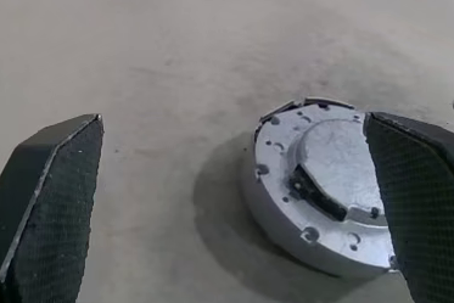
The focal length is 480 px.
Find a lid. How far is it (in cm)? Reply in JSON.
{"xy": [341, 164], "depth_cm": 19.9}
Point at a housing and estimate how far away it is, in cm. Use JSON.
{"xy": [291, 213], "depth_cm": 18.9}
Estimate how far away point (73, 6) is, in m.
0.320
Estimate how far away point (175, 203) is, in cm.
21.4
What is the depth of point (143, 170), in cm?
22.5
